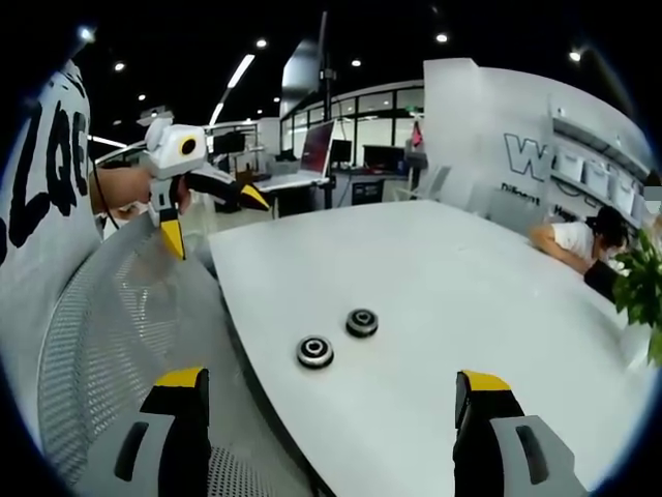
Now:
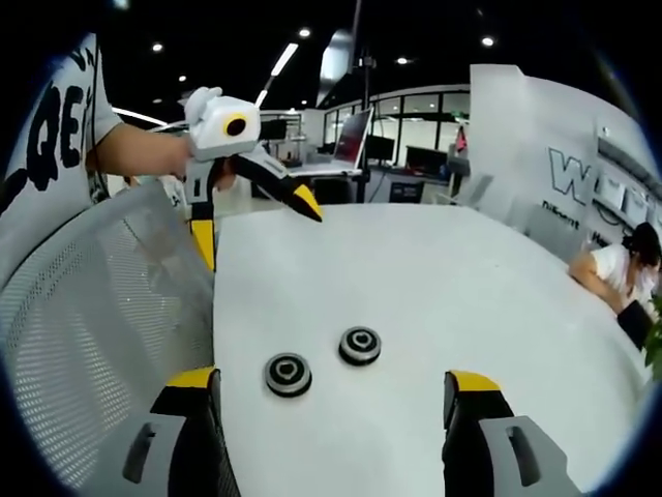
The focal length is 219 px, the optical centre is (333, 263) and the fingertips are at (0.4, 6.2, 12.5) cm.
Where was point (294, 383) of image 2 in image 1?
[322, 356]
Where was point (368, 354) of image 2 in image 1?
[370, 327]
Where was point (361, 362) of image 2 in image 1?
[365, 334]
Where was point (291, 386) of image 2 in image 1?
[319, 359]
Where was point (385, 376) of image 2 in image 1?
[386, 344]
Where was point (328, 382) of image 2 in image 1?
[344, 353]
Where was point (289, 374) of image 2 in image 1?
[316, 350]
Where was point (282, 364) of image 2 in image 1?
[310, 344]
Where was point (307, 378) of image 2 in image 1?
[330, 352]
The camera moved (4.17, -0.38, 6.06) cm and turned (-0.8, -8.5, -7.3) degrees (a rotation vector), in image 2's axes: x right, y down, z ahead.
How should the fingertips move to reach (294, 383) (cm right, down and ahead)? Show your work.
In image 1: (322, 356)
Lens distortion: large, but it has little effect on this depth
With the camera's turn undone = (322, 356) rotated by (0.8, 8.5, 7.3) degrees = (343, 352)
Disparity in x = 343 - 294 = 49 px
Pixels from centre = 343 - 333 = 10 px
Depth = (focal length * move right - pixels from centre * move ahead) / disparity = (219 * 4.17 - 10 * 6.06) / 49 = (913.23 - 60.6) / 49 = 852.63 / 49 = 17.4 cm
Right of the camera ≈ -3.4 cm
Down from the camera ≈ 10.7 cm
Offset = (right, down, depth) - fingertips = (-3.4, 10.7, 17.4) - (0.4, 6.2, 12.5) = (-3.8, 4.5, 4.9) cm
If I closed now, would that point be between the fingertips? no
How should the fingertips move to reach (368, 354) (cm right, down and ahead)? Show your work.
In image 1: (370, 327)
Lens distortion: small
With the camera's turn undone = (370, 327) rotated by (0.8, 8.5, 7.3) degrees = (396, 332)
Disparity in x = 396 - 368 = 28 px
Pixels from centre = 396 - 333 = 63 px
Depth = (focal length * move right - pixels from centre * move ahead) / disparity = (219 * 4.17 - 63 * 6.06) / 28 = (913.23 - 381.78) / 28 = 531.45 / 28 = 19.0 cm
Right of the camera ≈ 3.3 cm
Down from the camera ≈ 8.4 cm
Offset = (right, down, depth) - fingertips = (3.3, 8.4, 19.0) - (0.4, 6.2, 12.5) = (2.9, 2.2, 6.5) cm
If I closed now, would that point be between the fingertips? no
